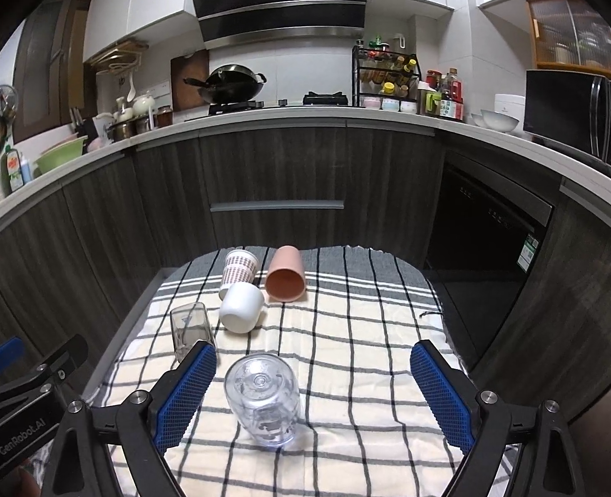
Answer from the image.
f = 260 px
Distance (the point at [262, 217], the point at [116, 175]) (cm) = 72.8
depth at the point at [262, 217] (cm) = 113.6
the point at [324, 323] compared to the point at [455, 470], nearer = point at [455, 470]
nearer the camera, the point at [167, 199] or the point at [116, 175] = point at [116, 175]
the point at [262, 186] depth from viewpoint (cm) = 106.4
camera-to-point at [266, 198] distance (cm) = 109.3
